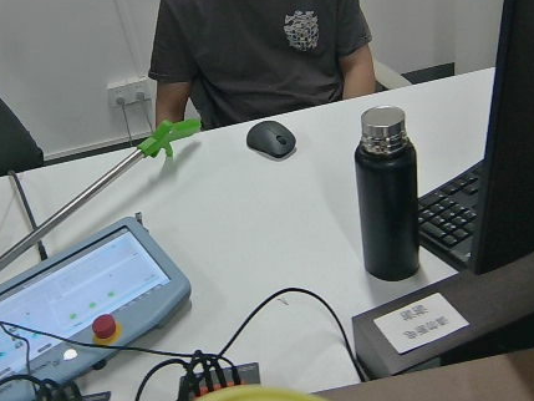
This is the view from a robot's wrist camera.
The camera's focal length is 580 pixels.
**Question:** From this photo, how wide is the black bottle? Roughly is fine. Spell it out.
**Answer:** Sixty-five millimetres

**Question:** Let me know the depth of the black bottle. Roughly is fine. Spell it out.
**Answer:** Six hundred forty-nine millimetres

